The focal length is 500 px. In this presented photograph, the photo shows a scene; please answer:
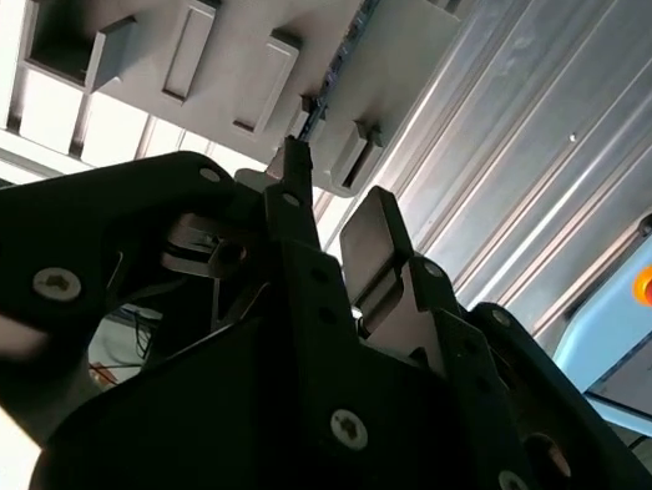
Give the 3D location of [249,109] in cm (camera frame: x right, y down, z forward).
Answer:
(-4.4, -7.8, 27.8)

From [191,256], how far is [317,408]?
0.187 ft

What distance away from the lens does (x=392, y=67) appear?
275mm

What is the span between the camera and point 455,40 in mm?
273

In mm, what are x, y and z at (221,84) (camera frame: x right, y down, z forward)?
(-60, -92, 276)

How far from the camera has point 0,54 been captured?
0.887 ft

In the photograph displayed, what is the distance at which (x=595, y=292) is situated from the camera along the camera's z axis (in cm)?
34.6

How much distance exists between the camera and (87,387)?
71 mm

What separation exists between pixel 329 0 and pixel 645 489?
24.2 cm

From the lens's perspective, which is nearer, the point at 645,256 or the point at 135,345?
the point at 645,256

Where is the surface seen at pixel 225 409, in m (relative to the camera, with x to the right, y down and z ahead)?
(-0.014, 0.023, 0.069)

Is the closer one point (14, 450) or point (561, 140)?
point (14, 450)

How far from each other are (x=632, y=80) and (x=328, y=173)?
7.21 inches

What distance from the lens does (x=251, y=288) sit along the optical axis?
107mm

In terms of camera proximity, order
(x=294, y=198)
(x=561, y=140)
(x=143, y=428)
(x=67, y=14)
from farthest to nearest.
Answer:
(x=561, y=140)
(x=67, y=14)
(x=294, y=198)
(x=143, y=428)

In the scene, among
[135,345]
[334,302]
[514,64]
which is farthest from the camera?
[135,345]

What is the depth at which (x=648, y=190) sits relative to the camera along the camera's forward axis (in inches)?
12.91

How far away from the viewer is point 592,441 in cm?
9.7

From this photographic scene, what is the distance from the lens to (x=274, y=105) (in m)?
0.282

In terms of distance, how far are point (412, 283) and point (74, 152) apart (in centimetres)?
27.3

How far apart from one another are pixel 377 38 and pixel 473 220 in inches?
5.52

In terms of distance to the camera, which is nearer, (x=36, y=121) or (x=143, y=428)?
(x=143, y=428)
